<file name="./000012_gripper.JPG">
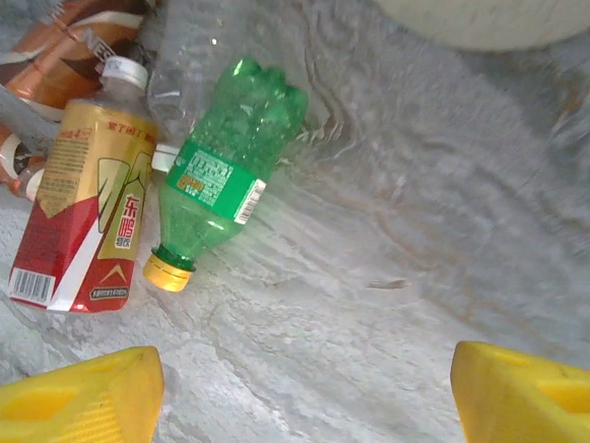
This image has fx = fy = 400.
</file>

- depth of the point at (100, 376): 0.076 m.
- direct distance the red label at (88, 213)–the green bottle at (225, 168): 0.099 m.
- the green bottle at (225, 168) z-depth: 0.242 m.
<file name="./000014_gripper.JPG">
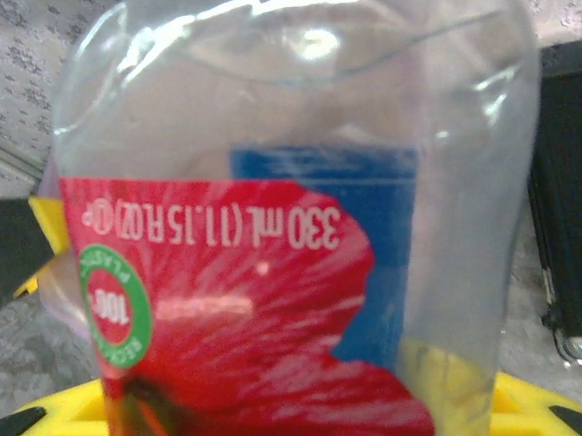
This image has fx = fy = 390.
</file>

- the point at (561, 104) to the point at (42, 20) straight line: 0.609 m.
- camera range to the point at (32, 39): 0.503 m.
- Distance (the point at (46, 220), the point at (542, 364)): 0.431 m.
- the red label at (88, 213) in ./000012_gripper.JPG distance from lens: 0.261 m.
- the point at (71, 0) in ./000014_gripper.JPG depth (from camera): 0.444 m.
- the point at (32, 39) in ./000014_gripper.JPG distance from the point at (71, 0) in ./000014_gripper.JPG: 0.105 m.
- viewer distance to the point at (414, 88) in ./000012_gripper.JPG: 0.278 m.
